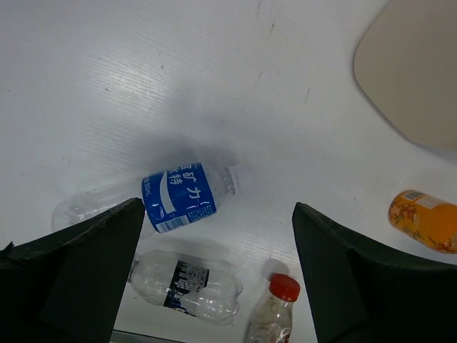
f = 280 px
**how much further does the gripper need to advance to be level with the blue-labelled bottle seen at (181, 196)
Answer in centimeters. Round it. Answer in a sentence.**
The forward distance from the fingertips along the approach axis to the blue-labelled bottle seen at (181, 196) is 8 cm.

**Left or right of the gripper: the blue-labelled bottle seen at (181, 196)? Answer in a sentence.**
Aligning the TCP with the blue-labelled bottle seen at (181, 196) requires a shift to the left.

